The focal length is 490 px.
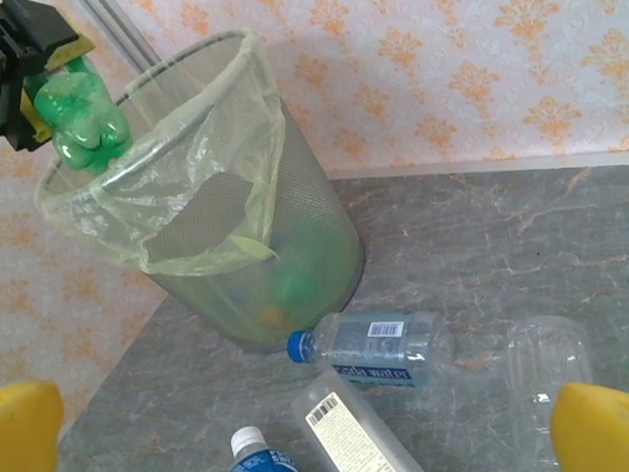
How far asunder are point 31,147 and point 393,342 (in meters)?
0.353

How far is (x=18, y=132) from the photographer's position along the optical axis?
1.286 feet

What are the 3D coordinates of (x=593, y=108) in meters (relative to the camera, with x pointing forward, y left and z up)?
(0.511, -0.295, 0.135)

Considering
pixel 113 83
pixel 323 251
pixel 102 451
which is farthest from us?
pixel 113 83

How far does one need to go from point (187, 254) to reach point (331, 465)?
206mm

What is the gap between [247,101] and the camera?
39.4 cm

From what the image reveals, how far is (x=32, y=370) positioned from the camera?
27.38 inches

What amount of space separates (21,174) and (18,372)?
27.9 centimetres

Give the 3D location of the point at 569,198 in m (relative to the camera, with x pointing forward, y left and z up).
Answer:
(0.500, -0.263, 0.039)

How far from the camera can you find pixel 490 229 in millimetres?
525

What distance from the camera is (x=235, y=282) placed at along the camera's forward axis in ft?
1.545

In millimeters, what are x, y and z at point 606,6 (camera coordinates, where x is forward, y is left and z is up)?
(433, -263, 207)

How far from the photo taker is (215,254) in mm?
429

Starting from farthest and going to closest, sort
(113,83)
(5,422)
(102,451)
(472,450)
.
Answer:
(113,83) > (102,451) > (472,450) > (5,422)

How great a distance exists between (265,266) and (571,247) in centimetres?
28.9

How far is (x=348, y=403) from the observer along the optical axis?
1.317 ft

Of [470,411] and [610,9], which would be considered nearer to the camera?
[470,411]

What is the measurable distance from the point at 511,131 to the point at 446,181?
9.6cm

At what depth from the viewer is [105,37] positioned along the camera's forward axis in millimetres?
748

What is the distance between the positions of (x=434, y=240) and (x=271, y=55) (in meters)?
0.344

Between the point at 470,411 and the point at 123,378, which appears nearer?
the point at 470,411

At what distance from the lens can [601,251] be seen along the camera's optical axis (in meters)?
0.442

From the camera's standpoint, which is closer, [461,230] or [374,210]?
[461,230]
